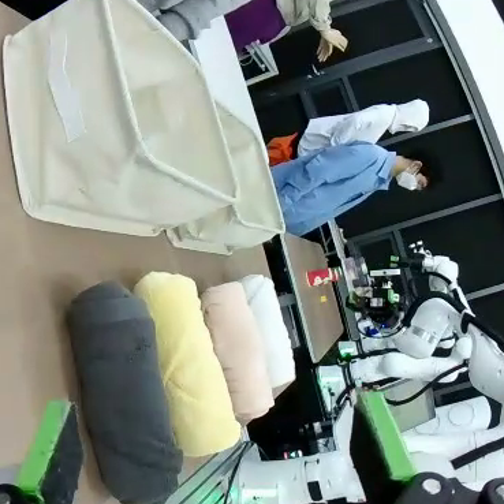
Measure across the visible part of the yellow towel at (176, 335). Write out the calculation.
Real size ~ 21.8 cm
Opposite edges: (157, 272), (213, 452)
Size in pixels = sqrt((213 - 157)**2 + (452 - 272)**2) = 189 px
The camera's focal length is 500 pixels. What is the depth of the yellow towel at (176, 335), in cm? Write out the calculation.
Depth = focal length * real size / size in pixels = 500 * 21.8 / 189 = 57.7 cm
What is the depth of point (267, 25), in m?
2.286
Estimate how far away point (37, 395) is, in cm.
39.7
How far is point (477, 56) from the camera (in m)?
3.465
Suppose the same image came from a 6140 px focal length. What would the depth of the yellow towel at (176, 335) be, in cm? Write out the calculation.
Depth = focal length * real size / size in pixels = 6140 * 21.8 / 189 = 708.2 cm
